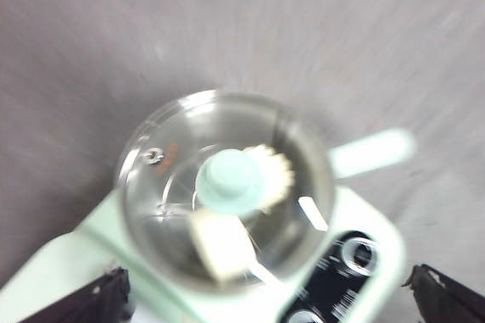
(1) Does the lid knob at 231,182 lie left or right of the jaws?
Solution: The answer is left.
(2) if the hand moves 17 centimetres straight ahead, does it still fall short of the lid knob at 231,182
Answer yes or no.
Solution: no
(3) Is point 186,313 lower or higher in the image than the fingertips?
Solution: In the image, point 186,313 appears lower than the fingertips.
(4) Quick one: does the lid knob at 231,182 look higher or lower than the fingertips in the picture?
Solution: The lid knob at 231,182 is higher in the picture.
